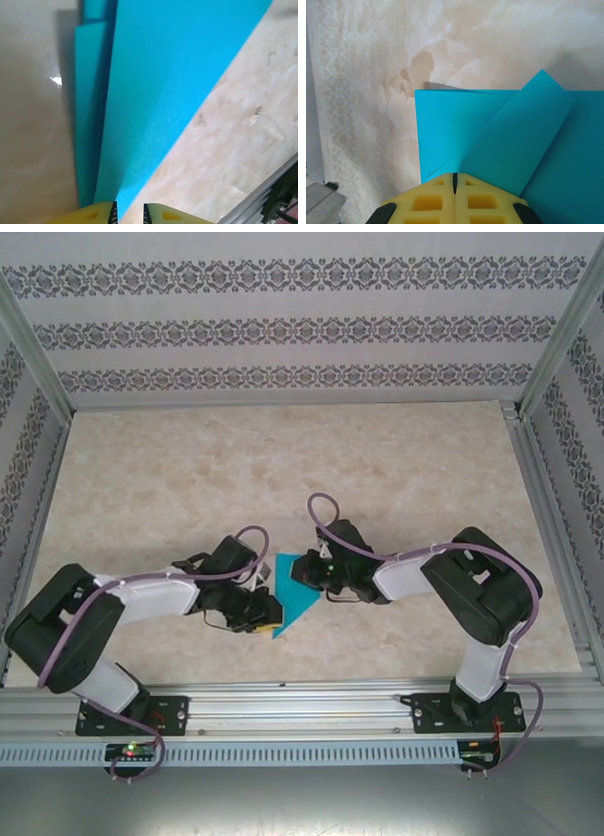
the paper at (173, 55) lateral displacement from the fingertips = 1.4 cm to the right
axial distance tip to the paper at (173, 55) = 2.0 cm
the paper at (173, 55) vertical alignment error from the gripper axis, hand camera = 5.2 cm up
